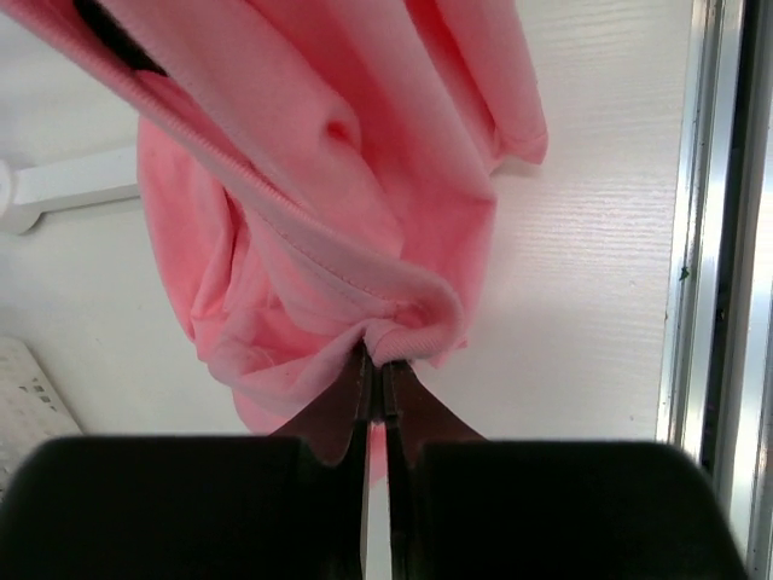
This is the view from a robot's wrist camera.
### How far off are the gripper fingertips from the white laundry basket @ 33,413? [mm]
It measures 326 millimeters.

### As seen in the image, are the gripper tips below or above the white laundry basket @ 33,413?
The gripper tips appear above the white laundry basket @ 33,413 in the image.

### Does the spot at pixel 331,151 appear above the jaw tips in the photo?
Yes.

